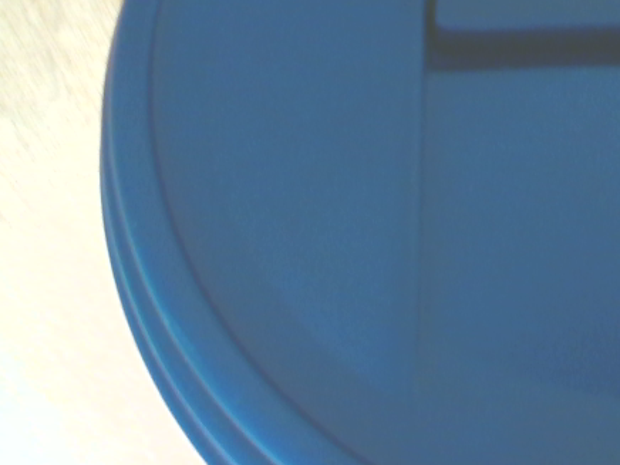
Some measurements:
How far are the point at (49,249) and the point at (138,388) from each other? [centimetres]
~8.9 centimetres
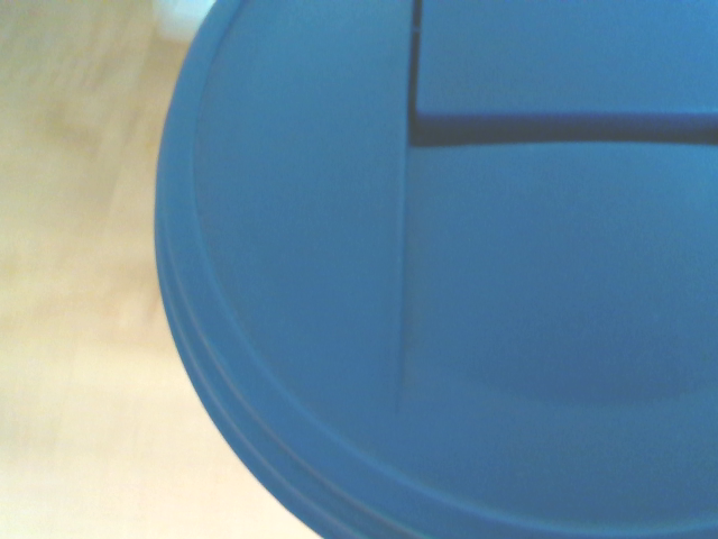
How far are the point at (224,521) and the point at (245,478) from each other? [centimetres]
~2.1 centimetres
